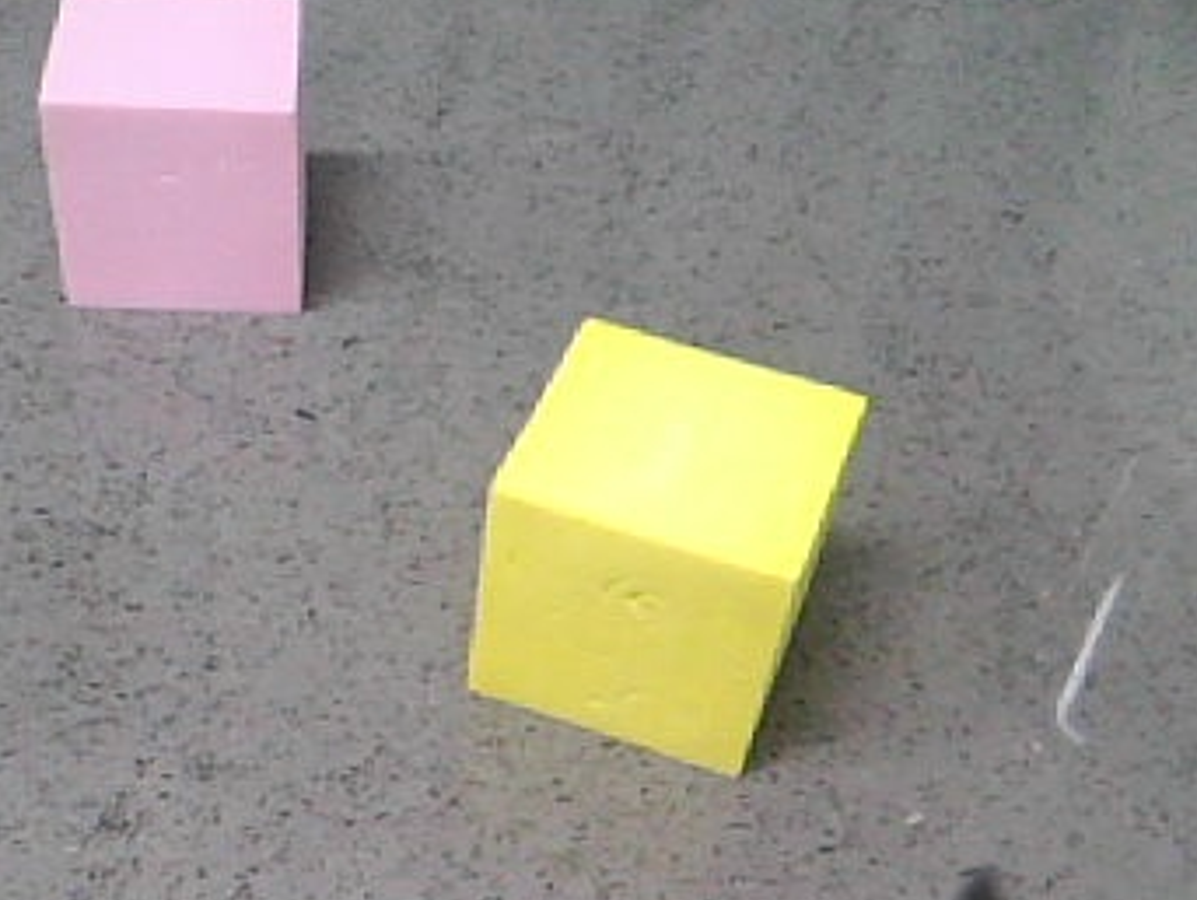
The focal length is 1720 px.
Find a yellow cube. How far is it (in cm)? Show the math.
Pixel: (663, 492)
Edges: (588, 725), (710, 352)
Size in the image = sqrt((710 - 588)^2 + (725 - 352)^2) = 392 px
Physical size: about 8.2 cm
Depth = focal length * physical size / size in the image = 1720 * 8.2 / 392 = 36.0 cm
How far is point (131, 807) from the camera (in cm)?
35.0
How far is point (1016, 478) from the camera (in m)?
0.431
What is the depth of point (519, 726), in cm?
36.9
